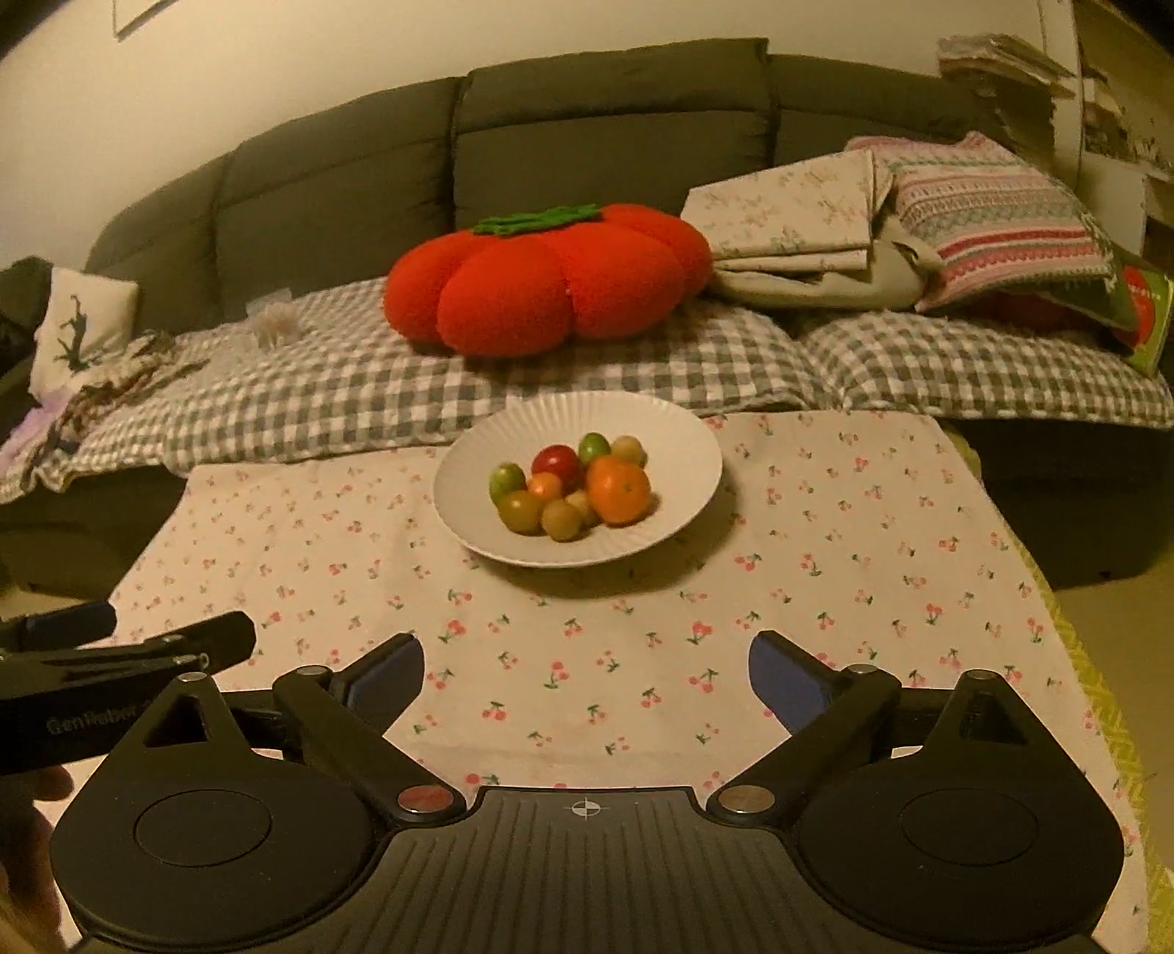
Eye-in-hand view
From where this photo was taken, how far away is the cherry-print cloth at (850, 534), in cm? Digits only.
=> 35.8
Does the orange at (617, 485) measure less than 2.6 centimetres from side to side? Yes or no?
=> no
what depth is the white plate at (682, 468) at
Give it in cm. Digits only.
=> 39.8
Give the depth of the orange at (617, 485) relative to the camera. Give it in cm. Digits only.
=> 35.6
In this picture, how far from the camera is the red fruit at (556, 459), in cm? Digits only.
=> 41.7
